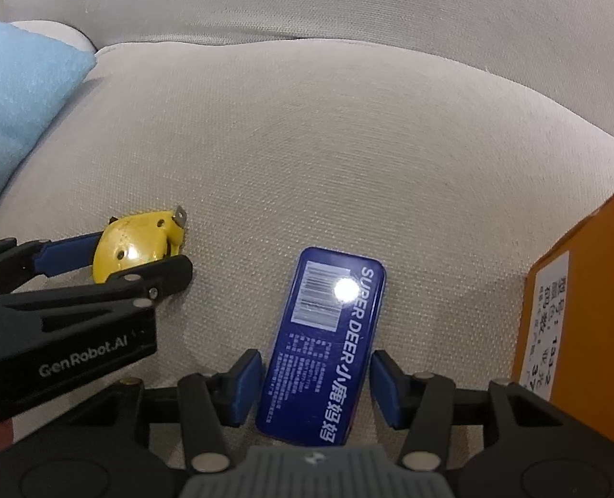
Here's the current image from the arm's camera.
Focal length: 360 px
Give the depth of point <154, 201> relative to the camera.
216 millimeters
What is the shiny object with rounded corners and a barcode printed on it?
A small dark blue case
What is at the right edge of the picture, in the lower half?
It is an orange-brown box with a white printed label on its side.
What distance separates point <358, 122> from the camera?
225 millimeters
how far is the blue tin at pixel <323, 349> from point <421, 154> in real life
141 millimeters
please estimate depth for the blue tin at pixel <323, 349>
129 millimeters
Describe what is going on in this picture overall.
A black gripper is positioned around a small dark blue case with white lettering and a barcode, which lies on a light grey fabric surface like a sofa. A black arm marked GenRobot.AI and a yellow rounded object are on the left, with an orange-brown box on the right. A light blue cushion shows in the upper left corner.
